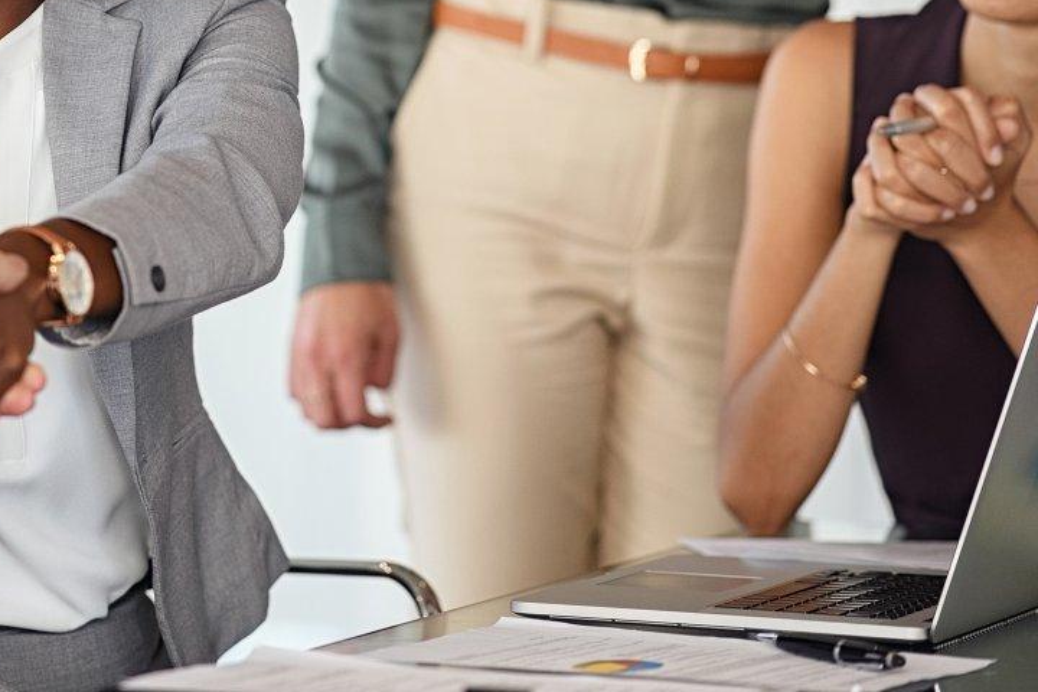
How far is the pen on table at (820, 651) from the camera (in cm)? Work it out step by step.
Opposite edges: (753, 638), (905, 660)
Physical span ~ 8.4 cm
Apparent span = sqrt((905 - 753)**2 + (660 - 638)**2) = 154 px
Focal length ~ 5370 px
Distance from the camera = focal length * physical span / apparent span = 5370 * 8.4 / 154 = 292.9 cm
